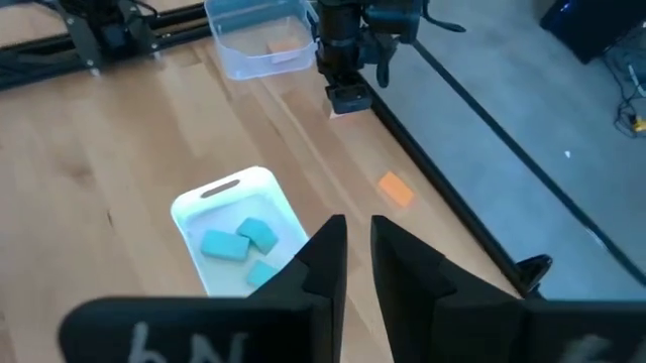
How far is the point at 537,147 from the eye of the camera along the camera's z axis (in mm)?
1895

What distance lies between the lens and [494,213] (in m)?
1.63

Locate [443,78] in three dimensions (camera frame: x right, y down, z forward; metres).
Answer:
(0.758, -0.645, 2.020)

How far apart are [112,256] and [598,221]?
2.19 meters

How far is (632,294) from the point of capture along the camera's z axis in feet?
5.15

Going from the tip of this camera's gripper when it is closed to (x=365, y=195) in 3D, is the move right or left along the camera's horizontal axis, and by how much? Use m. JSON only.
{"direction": "right", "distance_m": 0.065}

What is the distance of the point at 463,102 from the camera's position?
6.431 feet

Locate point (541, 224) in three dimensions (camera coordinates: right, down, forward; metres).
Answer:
(1.129, 0.222, 1.656)

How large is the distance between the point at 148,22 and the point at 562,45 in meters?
2.88

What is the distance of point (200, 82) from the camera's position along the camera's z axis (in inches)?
23.89

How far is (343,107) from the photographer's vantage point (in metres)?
0.48

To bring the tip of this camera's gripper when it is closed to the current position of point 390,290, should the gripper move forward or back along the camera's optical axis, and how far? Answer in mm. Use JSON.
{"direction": "back", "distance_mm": 26}

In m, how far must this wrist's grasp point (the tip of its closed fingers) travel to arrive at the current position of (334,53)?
0.42

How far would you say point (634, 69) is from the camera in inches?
91.68

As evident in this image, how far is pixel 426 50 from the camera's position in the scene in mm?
2111

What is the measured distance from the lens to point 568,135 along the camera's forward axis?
198.4 cm

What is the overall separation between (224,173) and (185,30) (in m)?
0.32

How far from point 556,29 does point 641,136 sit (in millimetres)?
994

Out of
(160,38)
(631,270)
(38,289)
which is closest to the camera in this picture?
(38,289)

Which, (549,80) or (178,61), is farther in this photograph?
(549,80)

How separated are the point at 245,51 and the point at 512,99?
77.41 inches

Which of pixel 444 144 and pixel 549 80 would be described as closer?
pixel 444 144

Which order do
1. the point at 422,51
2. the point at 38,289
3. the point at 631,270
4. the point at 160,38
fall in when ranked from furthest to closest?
the point at 422,51 > the point at 631,270 > the point at 160,38 > the point at 38,289

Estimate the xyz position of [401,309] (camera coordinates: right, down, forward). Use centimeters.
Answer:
(1.8, 3.0, 7.5)

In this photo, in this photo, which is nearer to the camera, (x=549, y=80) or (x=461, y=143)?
(x=461, y=143)

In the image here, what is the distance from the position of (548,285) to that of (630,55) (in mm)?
2071

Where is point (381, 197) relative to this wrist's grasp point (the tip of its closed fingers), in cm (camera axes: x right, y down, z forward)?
(9.2, 0.9, 45.7)
